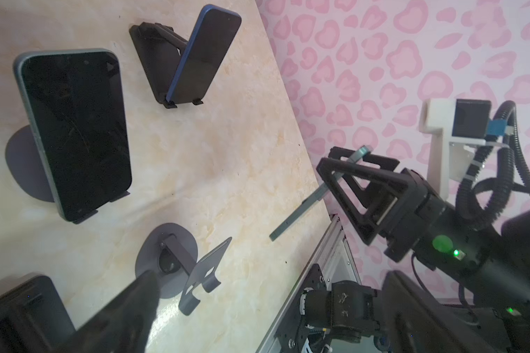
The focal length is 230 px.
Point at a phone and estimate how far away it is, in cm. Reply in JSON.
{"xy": [68, 81], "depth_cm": 18.2}
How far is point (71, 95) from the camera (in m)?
0.187
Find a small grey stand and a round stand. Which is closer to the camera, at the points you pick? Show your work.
Small grey stand: pixel (168, 252), depth ≈ 30.2 cm
Round stand: pixel (21, 154), depth ≈ 22.6 cm
Comparison: 22.6 < 30.2
Answer: round stand
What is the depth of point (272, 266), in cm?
46.3
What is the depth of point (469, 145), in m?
0.208
